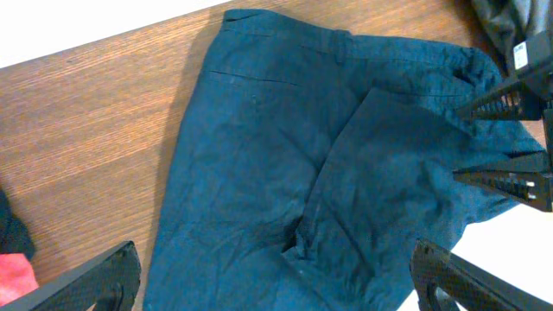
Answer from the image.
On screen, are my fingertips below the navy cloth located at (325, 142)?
Yes.
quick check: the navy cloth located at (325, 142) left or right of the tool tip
Right for the navy cloth located at (325, 142).
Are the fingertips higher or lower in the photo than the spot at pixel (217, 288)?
The fingertips are higher in the photo.
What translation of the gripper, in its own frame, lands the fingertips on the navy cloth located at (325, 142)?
Go 0.064 m to the right, 0.075 m down and 0.273 m forward.
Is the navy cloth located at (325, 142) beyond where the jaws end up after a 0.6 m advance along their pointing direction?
no
